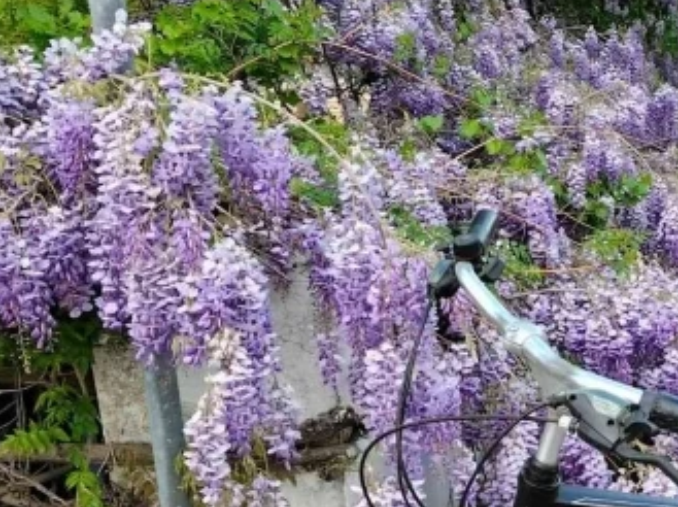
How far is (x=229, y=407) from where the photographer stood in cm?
218

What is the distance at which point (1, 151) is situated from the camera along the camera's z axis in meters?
2.30

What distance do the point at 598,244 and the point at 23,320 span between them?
5.07 feet

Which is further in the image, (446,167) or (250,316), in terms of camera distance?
(446,167)

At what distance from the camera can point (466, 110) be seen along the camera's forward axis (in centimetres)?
383

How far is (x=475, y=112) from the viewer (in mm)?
3781

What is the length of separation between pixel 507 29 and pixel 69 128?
3.13m

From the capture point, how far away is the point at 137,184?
219cm

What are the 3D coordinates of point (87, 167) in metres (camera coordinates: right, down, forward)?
(-0.49, -0.17, 2.30)

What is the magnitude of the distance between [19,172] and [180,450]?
72 cm

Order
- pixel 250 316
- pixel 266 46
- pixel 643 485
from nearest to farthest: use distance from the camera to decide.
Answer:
1. pixel 250 316
2. pixel 643 485
3. pixel 266 46

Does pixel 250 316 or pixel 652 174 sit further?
pixel 652 174

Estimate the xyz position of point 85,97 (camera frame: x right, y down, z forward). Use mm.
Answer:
(-491, -305, 2291)

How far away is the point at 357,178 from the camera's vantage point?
2.41 metres

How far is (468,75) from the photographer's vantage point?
4.04m

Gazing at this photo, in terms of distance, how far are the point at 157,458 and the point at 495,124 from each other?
5.00 ft

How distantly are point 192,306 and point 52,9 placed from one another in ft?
4.11

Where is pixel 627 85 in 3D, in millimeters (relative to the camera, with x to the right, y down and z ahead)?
(1314, -769, 4972)

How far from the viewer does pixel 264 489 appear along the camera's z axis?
2.35 meters

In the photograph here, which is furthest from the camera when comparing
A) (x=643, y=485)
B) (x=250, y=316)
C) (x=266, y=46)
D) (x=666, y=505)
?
(x=266, y=46)

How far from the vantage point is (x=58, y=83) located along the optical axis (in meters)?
2.41

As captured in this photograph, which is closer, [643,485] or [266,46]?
[643,485]

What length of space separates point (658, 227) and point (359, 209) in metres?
1.64
